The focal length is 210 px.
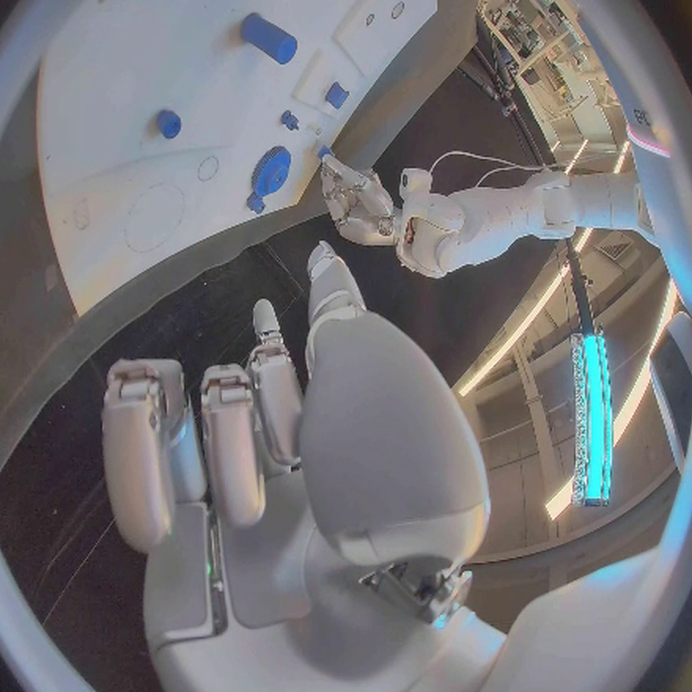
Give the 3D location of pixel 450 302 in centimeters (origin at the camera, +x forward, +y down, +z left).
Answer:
(106.7, -18.4, -56.7)

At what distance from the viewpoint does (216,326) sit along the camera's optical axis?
688mm

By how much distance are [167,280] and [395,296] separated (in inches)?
39.39

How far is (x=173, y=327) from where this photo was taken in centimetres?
56.7

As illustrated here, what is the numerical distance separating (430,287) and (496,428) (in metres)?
2.15

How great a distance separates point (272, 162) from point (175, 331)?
622mm

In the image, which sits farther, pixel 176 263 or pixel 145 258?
pixel 176 263

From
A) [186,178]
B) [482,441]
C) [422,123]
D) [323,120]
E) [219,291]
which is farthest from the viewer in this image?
[482,441]

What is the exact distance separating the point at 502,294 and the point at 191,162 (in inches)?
54.20

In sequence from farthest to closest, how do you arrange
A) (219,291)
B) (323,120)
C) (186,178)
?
(219,291) > (323,120) > (186,178)

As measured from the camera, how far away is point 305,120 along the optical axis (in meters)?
0.21

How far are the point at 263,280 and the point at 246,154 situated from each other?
2.608ft

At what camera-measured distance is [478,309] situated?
106.8 cm

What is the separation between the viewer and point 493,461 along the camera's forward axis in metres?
2.23

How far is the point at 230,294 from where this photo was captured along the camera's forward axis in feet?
2.52

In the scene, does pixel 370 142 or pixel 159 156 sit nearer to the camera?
pixel 159 156

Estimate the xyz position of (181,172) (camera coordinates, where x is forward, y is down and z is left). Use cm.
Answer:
(12.0, -11.9, 13.5)

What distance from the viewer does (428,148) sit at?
599 mm

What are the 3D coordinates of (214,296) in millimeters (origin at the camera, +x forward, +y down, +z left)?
(716, -156, 509)

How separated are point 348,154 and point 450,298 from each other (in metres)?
0.86

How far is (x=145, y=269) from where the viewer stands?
0.15 metres

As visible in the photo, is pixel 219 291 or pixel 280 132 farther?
pixel 219 291

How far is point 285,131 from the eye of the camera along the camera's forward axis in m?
0.20
